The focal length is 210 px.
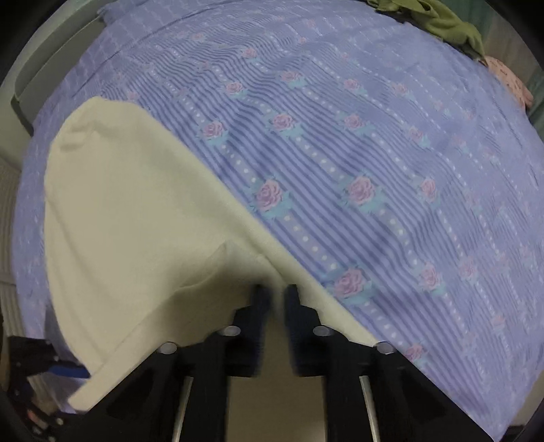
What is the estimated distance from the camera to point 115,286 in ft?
0.41

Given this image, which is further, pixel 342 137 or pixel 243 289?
pixel 342 137

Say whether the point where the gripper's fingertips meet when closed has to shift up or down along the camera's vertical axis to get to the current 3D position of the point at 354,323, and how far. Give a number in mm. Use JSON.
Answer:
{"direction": "down", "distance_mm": 20}

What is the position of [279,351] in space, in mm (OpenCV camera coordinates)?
(2, 69, 108)

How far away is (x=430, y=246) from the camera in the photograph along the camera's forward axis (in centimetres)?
12.7

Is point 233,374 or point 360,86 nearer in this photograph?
point 233,374

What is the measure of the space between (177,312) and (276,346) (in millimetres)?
64

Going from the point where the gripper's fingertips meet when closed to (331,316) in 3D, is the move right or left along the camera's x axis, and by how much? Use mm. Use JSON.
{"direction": "right", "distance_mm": 33}

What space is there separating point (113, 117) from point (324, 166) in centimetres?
23.6

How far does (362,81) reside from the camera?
0.17m

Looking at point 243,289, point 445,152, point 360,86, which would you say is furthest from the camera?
point 360,86

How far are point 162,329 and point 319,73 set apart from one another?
27.5cm

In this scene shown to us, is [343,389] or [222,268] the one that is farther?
[222,268]

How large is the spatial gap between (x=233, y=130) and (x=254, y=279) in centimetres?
12.4

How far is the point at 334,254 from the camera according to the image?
5.12 inches

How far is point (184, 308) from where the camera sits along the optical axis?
0.380 ft

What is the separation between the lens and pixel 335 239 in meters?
0.13

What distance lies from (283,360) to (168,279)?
9.0 cm

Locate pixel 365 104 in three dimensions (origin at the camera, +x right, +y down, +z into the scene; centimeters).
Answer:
(8.7, -12.4, 16.2)

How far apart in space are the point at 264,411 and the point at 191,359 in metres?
0.08

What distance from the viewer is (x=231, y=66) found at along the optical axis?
0.19m

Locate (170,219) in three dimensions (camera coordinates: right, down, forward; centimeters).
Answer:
(-7.4, -1.0, 13.5)

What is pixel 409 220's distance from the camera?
0.433 feet

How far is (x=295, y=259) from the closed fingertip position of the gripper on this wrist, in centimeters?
2.3

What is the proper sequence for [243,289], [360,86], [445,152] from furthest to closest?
[360,86] → [445,152] → [243,289]

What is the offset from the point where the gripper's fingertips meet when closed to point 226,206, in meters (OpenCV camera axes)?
(-0.032, -0.054, 0.002)

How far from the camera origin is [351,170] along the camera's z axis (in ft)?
0.47
